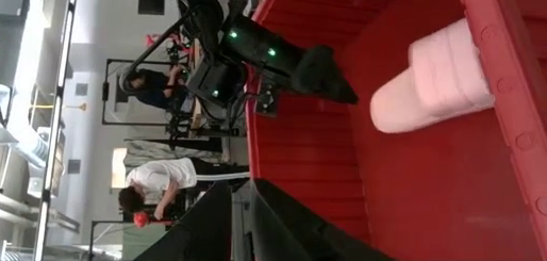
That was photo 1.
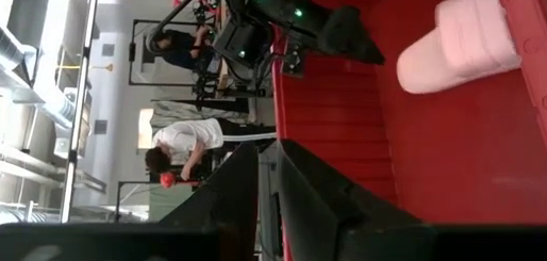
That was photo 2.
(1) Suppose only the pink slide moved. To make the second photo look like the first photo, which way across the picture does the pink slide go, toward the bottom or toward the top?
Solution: Toward the bottom.
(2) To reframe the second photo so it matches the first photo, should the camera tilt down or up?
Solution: Up.
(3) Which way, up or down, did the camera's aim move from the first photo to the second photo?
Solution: Down.
